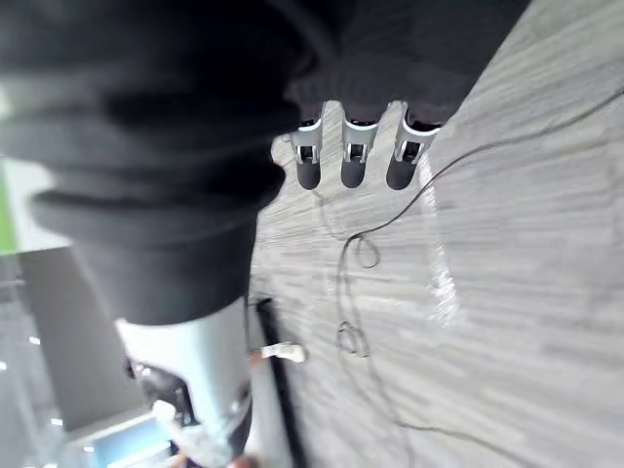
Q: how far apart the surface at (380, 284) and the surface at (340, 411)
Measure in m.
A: Approx. 0.839 m.
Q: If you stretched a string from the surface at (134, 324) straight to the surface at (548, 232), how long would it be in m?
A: Approx. 0.726 m.
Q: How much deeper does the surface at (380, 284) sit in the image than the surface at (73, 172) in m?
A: Approx. 0.961 m.
